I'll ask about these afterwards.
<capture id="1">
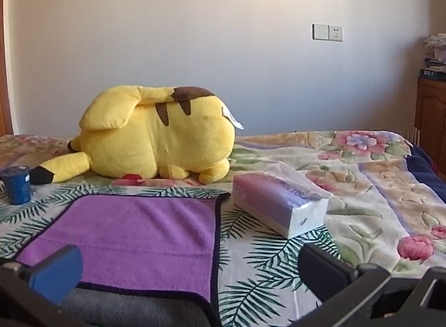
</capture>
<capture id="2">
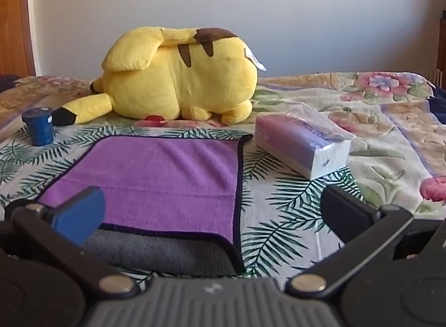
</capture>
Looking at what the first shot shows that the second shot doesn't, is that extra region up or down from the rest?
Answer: up
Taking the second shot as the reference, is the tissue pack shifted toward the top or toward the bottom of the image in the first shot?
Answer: toward the bottom
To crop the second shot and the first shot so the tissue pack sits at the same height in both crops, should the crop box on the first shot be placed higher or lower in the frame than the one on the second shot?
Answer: lower
